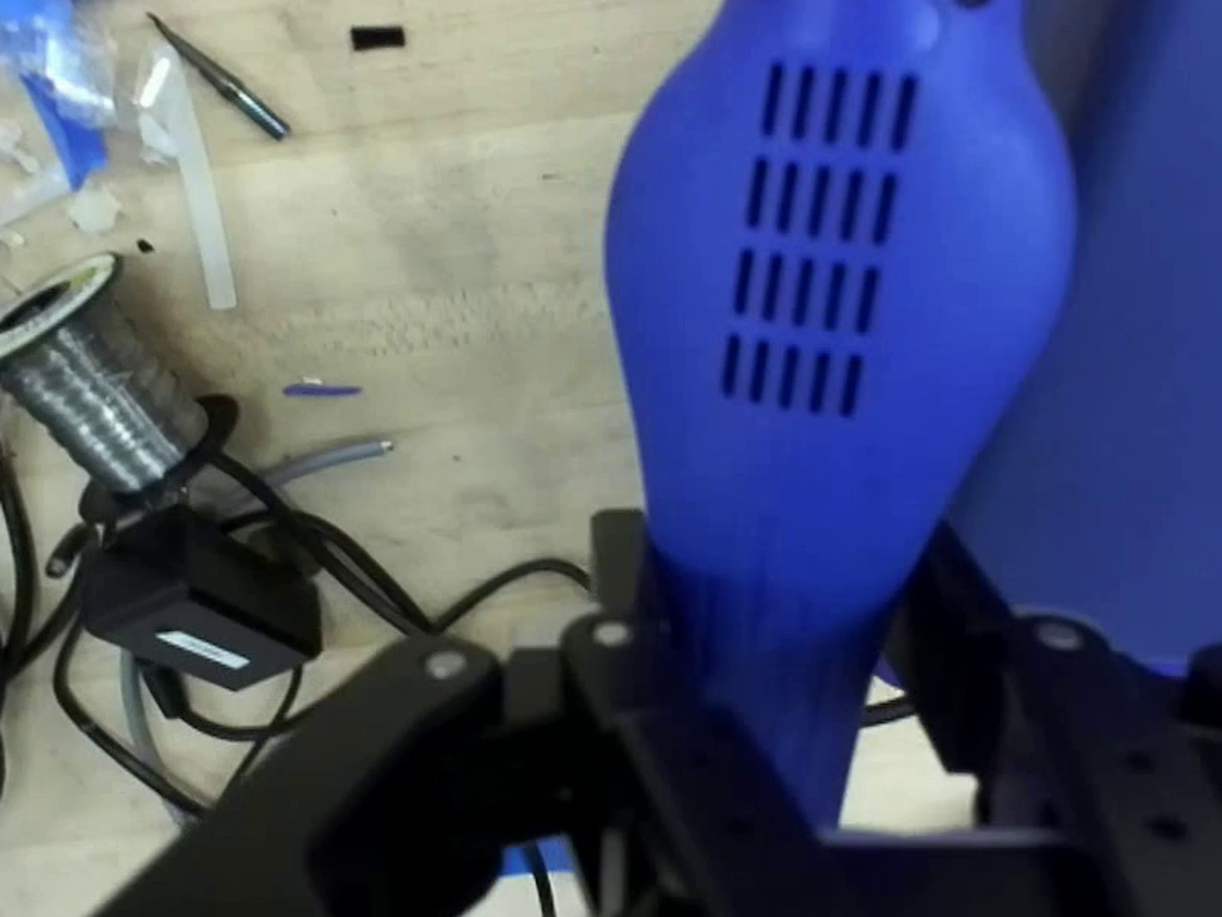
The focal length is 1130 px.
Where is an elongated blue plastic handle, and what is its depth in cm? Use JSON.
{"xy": [843, 180], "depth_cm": 12.1}
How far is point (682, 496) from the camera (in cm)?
14.6
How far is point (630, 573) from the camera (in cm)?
14.4
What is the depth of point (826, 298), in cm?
12.7
